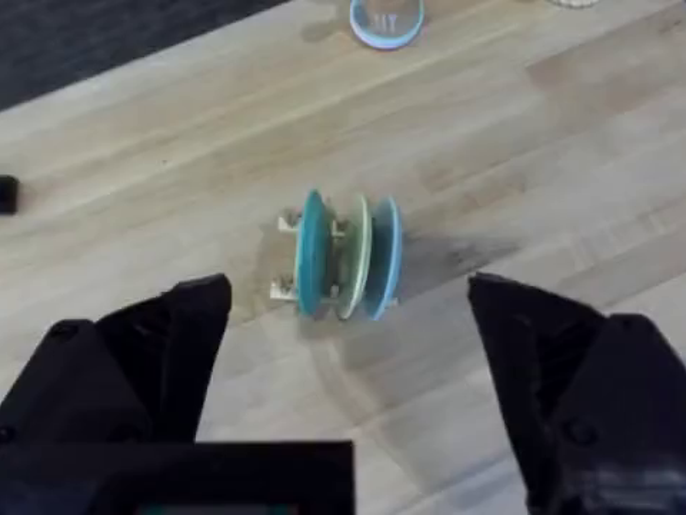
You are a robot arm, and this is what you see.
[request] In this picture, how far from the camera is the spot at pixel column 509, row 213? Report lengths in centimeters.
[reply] 54.8 centimeters
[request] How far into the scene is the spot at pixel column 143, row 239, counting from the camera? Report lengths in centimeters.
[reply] 53.9 centimeters
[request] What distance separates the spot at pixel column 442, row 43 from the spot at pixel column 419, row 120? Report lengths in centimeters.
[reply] 9.6 centimeters
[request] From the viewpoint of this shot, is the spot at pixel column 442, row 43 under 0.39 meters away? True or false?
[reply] false
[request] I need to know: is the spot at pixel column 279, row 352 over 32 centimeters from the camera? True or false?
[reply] true
